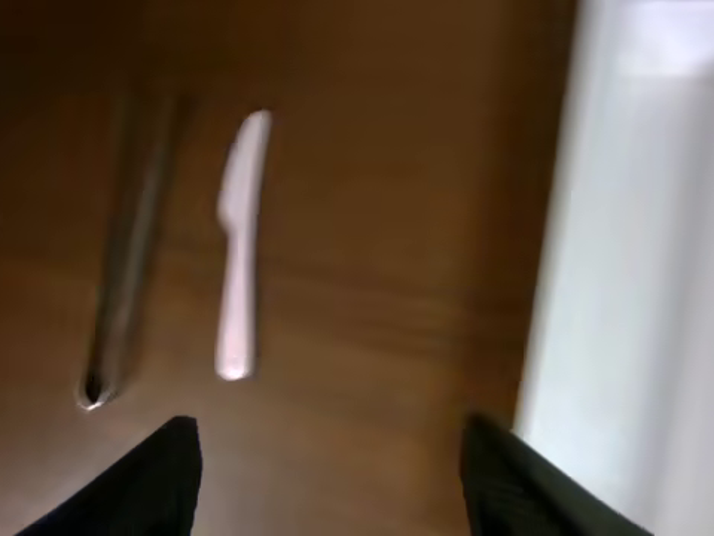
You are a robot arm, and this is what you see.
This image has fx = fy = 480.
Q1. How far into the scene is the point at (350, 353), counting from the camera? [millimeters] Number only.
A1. 295

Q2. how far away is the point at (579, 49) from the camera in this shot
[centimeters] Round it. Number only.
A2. 28

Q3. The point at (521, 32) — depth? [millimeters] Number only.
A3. 288

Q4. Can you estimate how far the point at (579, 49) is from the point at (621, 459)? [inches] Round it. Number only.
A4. 9

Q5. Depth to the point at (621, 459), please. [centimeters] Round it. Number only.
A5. 26

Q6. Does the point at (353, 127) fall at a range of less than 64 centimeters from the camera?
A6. Yes.

